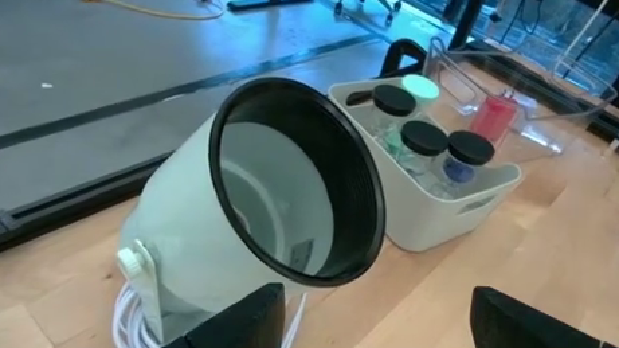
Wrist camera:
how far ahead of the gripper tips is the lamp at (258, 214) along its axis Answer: About 0.193m
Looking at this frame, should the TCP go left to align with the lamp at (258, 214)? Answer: Yes
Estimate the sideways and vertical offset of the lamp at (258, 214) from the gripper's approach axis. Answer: 0.065m to the left; 0.040m down
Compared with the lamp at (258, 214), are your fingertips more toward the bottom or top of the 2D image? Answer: Bottom
